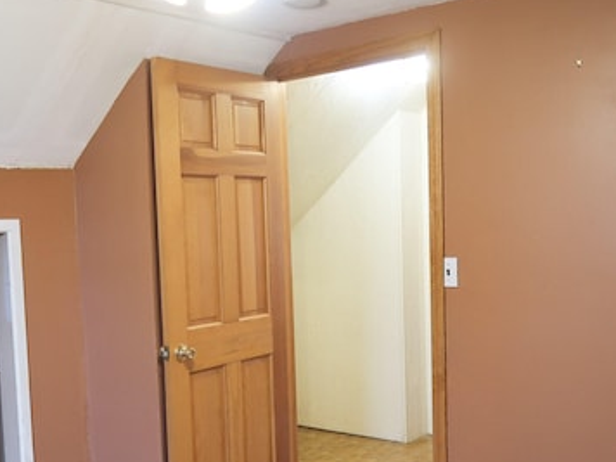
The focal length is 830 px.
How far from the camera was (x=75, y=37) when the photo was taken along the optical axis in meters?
2.96

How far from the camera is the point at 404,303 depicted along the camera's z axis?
4.71 m

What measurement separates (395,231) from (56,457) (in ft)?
7.37

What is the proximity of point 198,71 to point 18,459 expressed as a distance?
1739 millimetres

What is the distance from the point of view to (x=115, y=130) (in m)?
3.36

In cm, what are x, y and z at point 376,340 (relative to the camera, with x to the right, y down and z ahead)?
(39, 63, 481)

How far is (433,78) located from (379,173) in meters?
1.51

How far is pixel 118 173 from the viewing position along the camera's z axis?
3362 millimetres

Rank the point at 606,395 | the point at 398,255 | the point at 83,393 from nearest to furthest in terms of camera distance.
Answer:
the point at 606,395 < the point at 83,393 < the point at 398,255

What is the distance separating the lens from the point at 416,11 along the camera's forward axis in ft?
10.9

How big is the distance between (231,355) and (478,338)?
0.99m

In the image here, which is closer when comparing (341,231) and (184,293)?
(184,293)

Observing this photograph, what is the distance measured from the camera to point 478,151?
10.5 ft

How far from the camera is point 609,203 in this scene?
295cm

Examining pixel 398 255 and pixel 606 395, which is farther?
pixel 398 255

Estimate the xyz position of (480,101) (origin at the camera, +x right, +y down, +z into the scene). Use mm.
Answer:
(627, -473, 3192)

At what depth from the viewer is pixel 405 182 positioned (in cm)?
472

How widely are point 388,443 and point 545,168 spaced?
2232 millimetres

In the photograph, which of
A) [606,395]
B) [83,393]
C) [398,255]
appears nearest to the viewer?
[606,395]

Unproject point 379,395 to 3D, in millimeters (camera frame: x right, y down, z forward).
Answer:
(413, 951, 4820)

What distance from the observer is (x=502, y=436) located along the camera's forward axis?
3160mm

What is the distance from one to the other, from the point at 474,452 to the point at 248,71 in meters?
1.83

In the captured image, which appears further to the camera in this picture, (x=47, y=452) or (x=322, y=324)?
(x=322, y=324)
